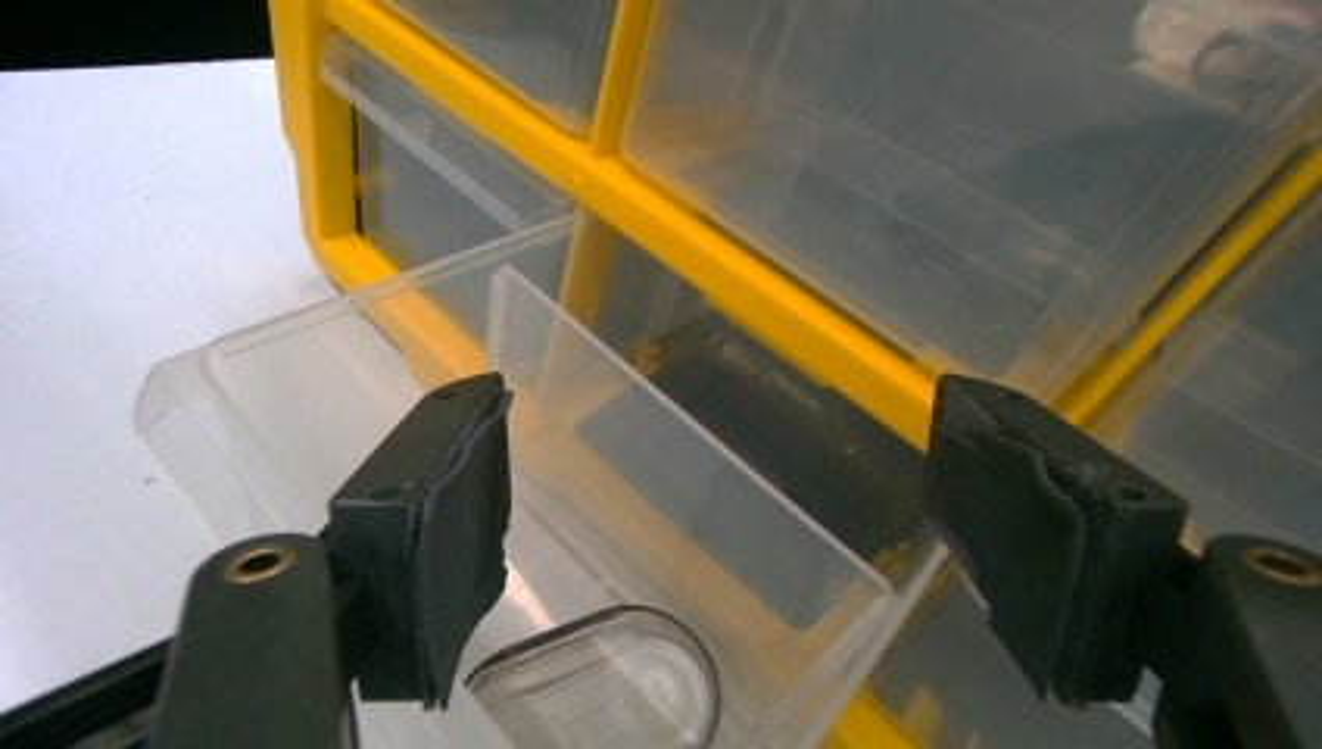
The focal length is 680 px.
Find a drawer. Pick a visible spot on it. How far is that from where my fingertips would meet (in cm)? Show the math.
Where the fingertips would meet: pixel (713, 413), depth ≈ 11.2 cm
Drawer: pixel (971, 154), depth ≈ 11.9 cm
Ahead = object depth − fingertip depth = 11.9 − 11.2 = 0.7 cm
Right of the fingertips ≈ 4.6 cm
Down from the fingertips ≈ -4.5 cm
Distance = √(ahead² + right² + down²) = √(0.7² + 4.6² + (-4.5)²) = 6.5 cm
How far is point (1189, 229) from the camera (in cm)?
10.2
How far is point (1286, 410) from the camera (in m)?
0.104
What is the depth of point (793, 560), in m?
0.138
